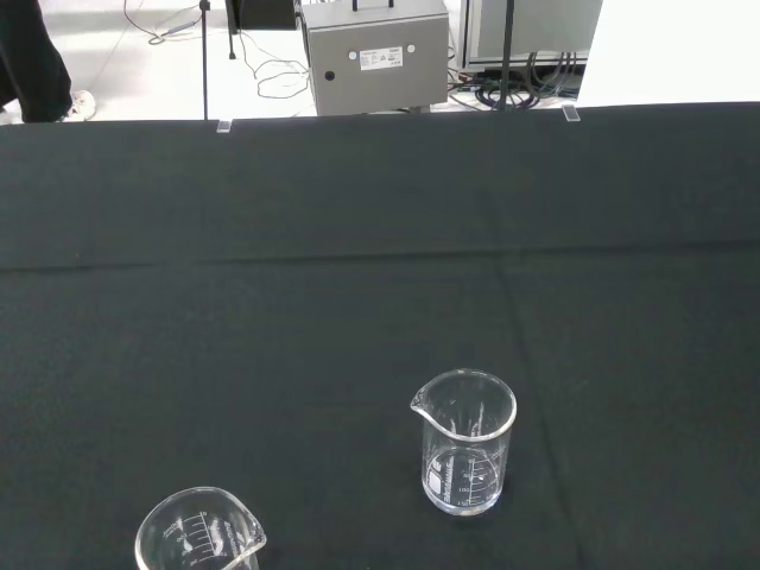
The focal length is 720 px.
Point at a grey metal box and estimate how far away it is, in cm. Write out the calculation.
Position in the image: (378, 52)
Edge pixels: (309, 60), (446, 49)
Size in the image = √((446 − 309)² + (60 − 49)²) = 137 px
Actual size ≈ 39.2 cm
Depth = focal length × actual size ÷ size in the image = 720 × 39.2 ÷ 137 = 206.0 cm
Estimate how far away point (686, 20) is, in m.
1.413
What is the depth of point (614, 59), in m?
1.597
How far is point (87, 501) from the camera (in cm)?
57.2
